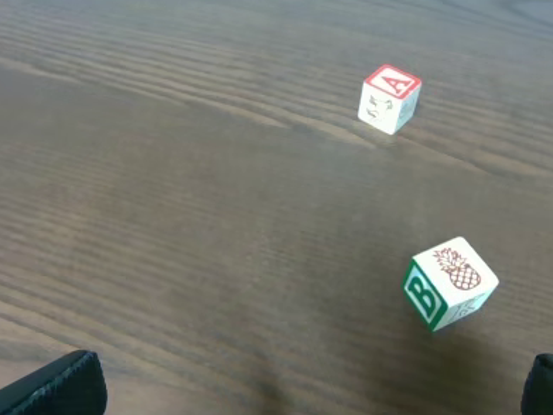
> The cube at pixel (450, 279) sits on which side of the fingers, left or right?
Right
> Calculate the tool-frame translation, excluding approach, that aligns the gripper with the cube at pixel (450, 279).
Right by 65 mm, down by 48 mm
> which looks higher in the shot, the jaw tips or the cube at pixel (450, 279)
The cube at pixel (450, 279)
